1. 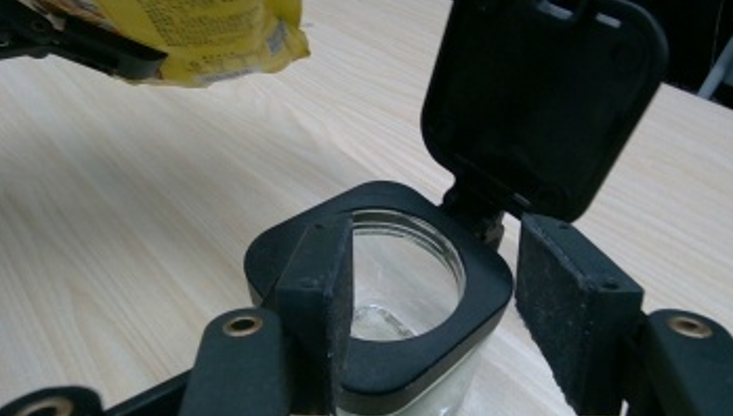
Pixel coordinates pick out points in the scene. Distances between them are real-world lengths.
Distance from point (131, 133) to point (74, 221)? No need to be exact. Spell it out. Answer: Nine centimetres.
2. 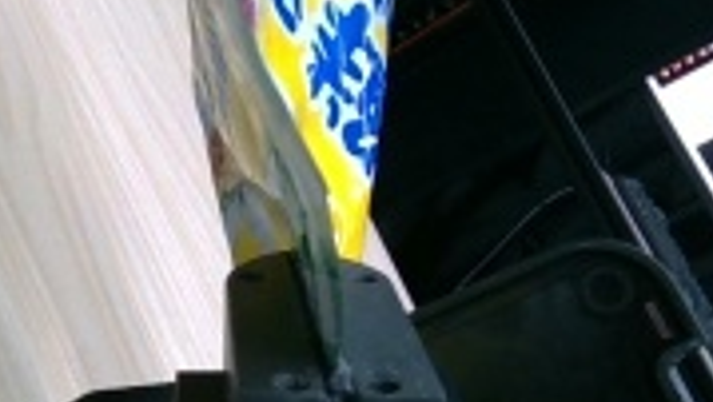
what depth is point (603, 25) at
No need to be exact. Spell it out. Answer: One hundred ninety-three centimetres.
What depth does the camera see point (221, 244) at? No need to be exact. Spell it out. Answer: Thirty-nine centimetres.
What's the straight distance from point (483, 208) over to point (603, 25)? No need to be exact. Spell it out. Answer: Forty-seven centimetres.
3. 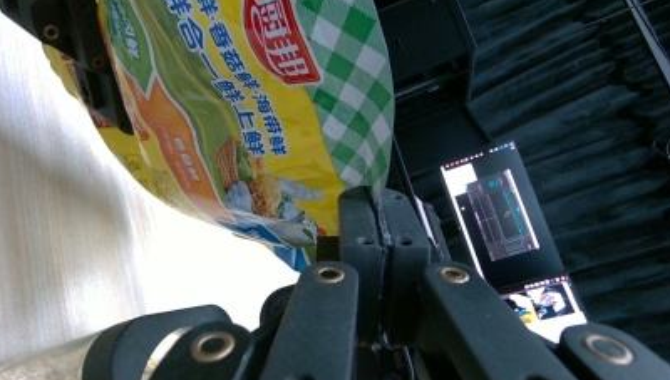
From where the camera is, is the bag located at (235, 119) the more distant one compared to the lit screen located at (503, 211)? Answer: No.
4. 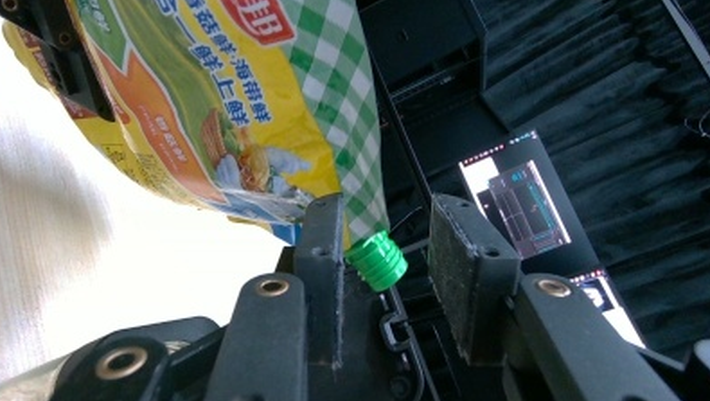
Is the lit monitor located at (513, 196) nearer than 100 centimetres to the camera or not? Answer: No.
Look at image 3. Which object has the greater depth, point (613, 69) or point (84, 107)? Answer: Point (613, 69).
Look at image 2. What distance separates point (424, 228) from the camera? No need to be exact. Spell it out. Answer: Two hundred thirteen centimetres.
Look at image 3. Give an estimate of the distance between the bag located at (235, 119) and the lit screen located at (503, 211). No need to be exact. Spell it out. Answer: One hundred seventy-eight centimetres.
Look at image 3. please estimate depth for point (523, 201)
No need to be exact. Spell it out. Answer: One hundred sixty-nine centimetres.
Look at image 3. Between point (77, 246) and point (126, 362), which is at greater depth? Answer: Point (77, 246).
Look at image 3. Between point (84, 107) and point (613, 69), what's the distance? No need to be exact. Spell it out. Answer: Two hundred seventy centimetres.
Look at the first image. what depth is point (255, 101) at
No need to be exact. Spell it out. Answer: Thirty-eight centimetres.
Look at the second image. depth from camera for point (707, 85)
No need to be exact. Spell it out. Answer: One hundred seventy-four centimetres.
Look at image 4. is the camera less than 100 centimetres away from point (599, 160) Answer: No.
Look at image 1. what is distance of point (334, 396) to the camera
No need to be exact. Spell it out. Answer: Eight centimetres.
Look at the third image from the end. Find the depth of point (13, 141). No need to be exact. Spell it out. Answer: Twenty-nine centimetres.
